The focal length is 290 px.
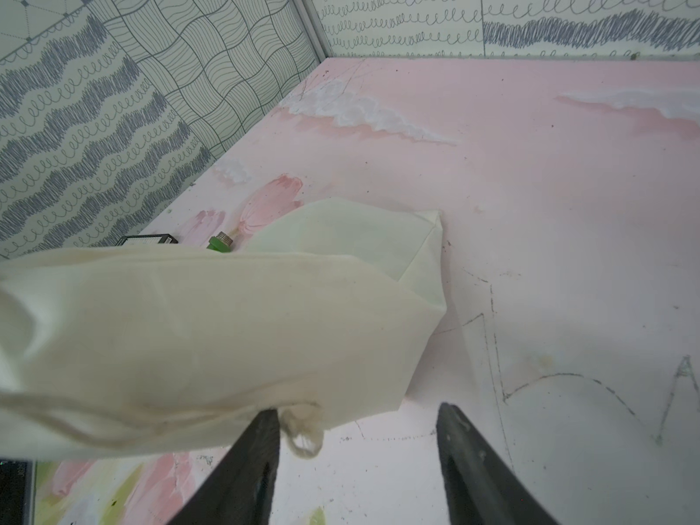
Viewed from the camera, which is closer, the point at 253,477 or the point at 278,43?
the point at 253,477

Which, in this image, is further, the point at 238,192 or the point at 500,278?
the point at 238,192

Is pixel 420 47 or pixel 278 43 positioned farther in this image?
pixel 278 43

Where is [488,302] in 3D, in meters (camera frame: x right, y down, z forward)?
(0.108, 0.028, 0.226)

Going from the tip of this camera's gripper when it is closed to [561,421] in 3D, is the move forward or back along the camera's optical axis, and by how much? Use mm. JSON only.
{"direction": "forward", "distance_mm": 77}

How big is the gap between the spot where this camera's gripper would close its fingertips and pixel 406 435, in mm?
128

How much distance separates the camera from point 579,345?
0.189 meters

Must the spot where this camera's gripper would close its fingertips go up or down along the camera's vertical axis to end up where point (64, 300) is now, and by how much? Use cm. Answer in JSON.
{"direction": "up", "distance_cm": 4.1}

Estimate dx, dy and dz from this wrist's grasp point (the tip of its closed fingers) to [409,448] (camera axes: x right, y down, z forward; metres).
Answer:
(0.038, 0.067, 0.102)

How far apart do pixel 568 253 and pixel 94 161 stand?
69.2 centimetres

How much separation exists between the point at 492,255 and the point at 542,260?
3.6 centimetres

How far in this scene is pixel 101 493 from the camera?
0.277m

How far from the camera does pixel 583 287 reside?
20.5 centimetres

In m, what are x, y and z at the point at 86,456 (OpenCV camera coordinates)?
(-0.063, 0.043, 0.072)

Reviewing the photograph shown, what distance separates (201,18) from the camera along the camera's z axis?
1.727 feet

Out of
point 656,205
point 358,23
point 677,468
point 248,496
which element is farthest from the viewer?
point 358,23

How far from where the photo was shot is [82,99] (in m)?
0.473

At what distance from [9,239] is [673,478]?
2.631 ft

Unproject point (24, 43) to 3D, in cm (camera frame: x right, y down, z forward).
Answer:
(-45.7, -28.8, 41.4)

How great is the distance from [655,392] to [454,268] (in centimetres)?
13.7

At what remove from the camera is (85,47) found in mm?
452

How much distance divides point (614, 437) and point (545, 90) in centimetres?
32.2

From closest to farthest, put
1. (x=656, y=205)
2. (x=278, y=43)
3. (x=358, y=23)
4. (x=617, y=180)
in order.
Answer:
(x=656, y=205) < (x=617, y=180) < (x=358, y=23) < (x=278, y=43)

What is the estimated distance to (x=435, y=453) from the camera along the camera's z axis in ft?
0.627

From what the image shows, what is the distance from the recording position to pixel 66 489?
297mm

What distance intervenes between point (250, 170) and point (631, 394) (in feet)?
1.714

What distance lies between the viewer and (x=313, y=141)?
47.1 cm
